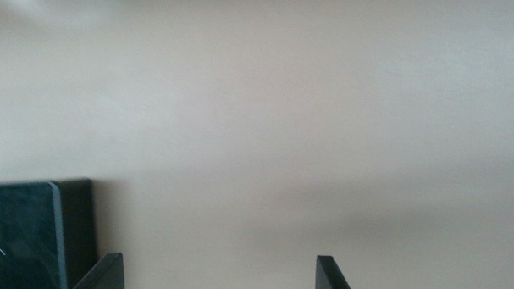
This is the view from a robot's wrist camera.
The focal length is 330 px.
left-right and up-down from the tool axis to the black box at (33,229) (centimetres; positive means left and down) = 28.7, 9.6
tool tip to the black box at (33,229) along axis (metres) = 0.291
